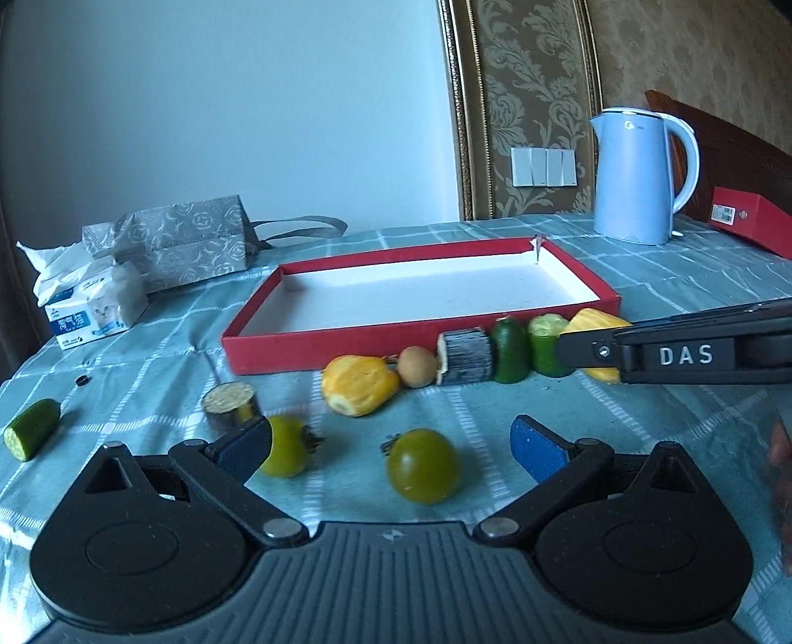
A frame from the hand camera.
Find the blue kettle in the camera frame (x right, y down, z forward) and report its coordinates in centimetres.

(39.9, -20.6, 48.6)

